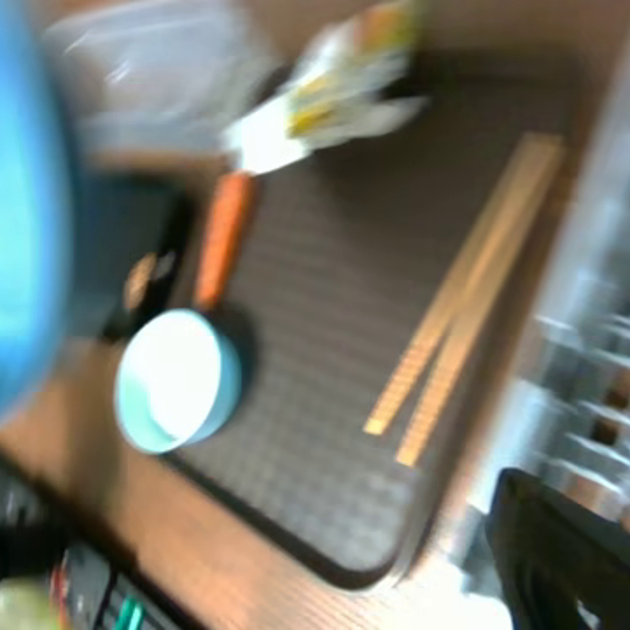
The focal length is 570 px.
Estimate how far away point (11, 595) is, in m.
0.565
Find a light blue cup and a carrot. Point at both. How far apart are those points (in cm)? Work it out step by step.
Light blue cup: pixel (177, 387), depth ~ 53.0 cm
Carrot: pixel (228, 217), depth ~ 53.0 cm
Gap across the image ~ 16.5 cm
Depth gap = 53.0 - 53.0 = 0.0 cm
Distance = sqrt(gap across the image**2 + depth gap**2) = sqrt(16.5**2 + 0.0**2) = 16.5 cm
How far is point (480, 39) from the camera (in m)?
0.439
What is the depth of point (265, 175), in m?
0.543
